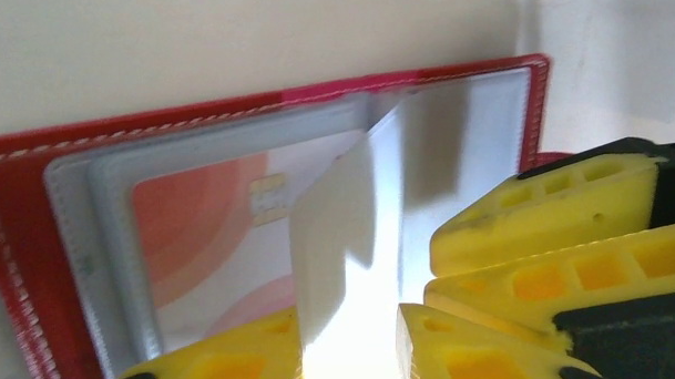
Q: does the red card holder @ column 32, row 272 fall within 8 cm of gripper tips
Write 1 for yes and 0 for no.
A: 1
